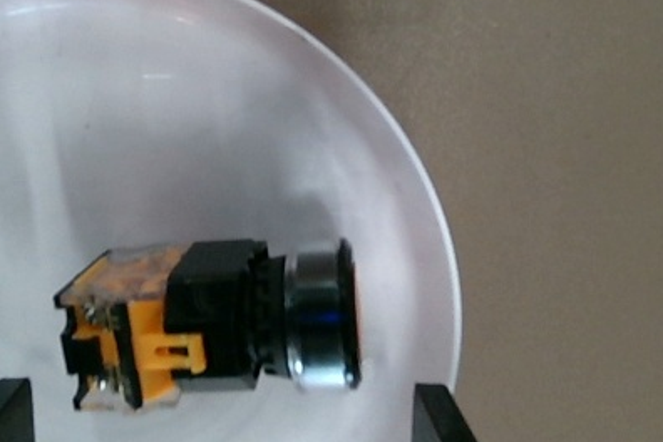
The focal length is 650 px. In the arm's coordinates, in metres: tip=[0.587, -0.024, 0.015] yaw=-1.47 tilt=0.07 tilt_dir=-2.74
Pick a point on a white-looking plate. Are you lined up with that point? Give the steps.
White-looking plate: at (24, 118)
Going straight down, the gripper lands at: (231, 367)
Gap right in the picture: about -0.051 m
Gap up in the picture: about 0.071 m
Picture right, in the arm's axes = (cos(yaw), sin(yaw)) = (cos(-1.47), sin(-1.47)) = (0.101, -0.995)
Picture up, in the arm's axes = (-sin(yaw), cos(yaw)) = (0.995, 0.101)
Move = gap right * picture right + gap up * picture up = -0.051 * (0.101, -0.995) + 0.071 * (0.995, 0.101) = (0.065, 0.058) m
Goal = tip + move = (0.587, -0.024) + (0.065, 0.058) = (0.652, 0.034) m
Length of the move = sqrt(0.065^2 + 0.058^2) = 0.087 m
Lined up (within 0.02 m)? 0.087 >= 0.02, so no
